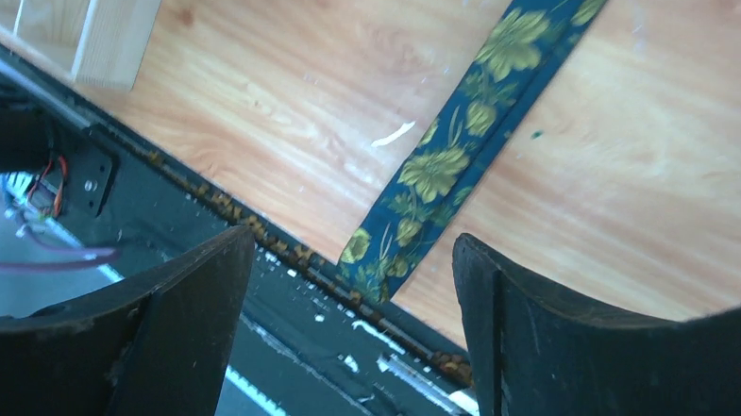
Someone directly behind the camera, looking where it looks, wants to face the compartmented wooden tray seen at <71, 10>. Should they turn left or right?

Left.

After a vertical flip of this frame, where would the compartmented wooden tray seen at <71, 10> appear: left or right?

Left.

